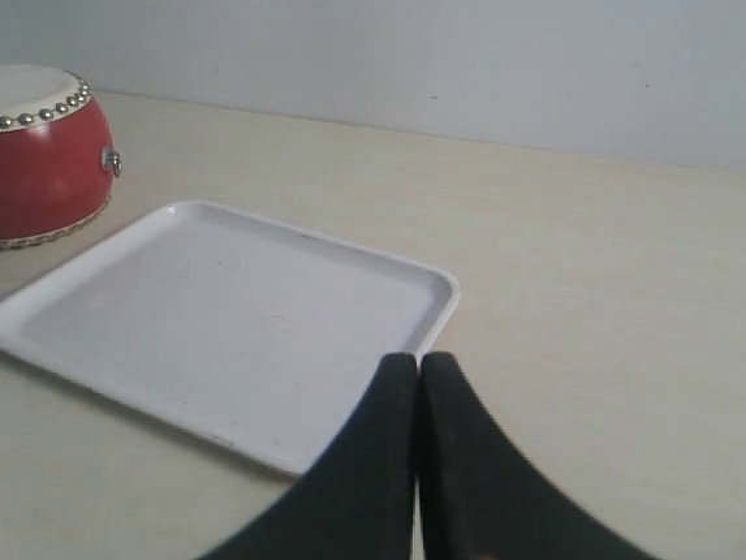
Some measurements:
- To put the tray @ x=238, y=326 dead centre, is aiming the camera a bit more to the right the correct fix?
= no
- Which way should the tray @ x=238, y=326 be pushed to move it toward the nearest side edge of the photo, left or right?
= left
